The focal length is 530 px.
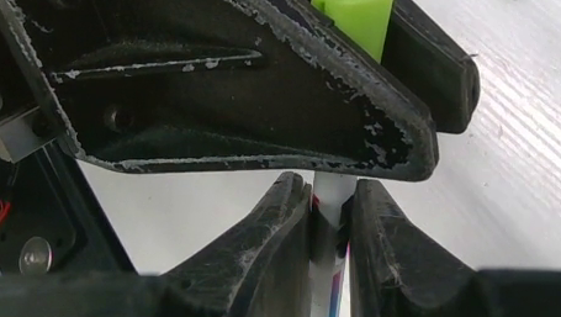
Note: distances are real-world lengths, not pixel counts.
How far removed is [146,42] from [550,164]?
8.01 inches

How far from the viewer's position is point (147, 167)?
0.121 m

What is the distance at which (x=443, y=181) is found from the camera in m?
0.265

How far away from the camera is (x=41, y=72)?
11.4cm

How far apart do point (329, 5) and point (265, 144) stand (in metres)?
0.033

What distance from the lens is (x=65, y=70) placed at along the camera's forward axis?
114 millimetres

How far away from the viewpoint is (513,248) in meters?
0.244

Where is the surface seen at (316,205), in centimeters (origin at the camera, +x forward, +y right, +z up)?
(12.7, 0.9, -1.1)

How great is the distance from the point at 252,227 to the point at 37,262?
0.324 metres

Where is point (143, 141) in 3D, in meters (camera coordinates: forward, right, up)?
(0.124, -0.030, 0.004)

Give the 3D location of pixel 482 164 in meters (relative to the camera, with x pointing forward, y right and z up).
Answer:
(0.257, 0.101, -0.003)

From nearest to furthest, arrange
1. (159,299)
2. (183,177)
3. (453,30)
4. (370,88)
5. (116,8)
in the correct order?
(159,299) < (370,88) < (116,8) < (453,30) < (183,177)

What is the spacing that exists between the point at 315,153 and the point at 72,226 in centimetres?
30.9

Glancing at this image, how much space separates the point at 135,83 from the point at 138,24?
0.049 feet

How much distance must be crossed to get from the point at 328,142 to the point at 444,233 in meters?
0.180

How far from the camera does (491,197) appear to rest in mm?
252

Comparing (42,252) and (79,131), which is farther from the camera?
(42,252)

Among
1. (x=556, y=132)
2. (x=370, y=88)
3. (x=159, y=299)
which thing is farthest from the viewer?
(x=556, y=132)

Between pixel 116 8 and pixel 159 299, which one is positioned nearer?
pixel 159 299

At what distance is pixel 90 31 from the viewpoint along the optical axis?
0.383 ft

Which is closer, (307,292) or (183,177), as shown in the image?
(307,292)

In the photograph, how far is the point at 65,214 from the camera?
0.379 meters

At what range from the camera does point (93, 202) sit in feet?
1.267
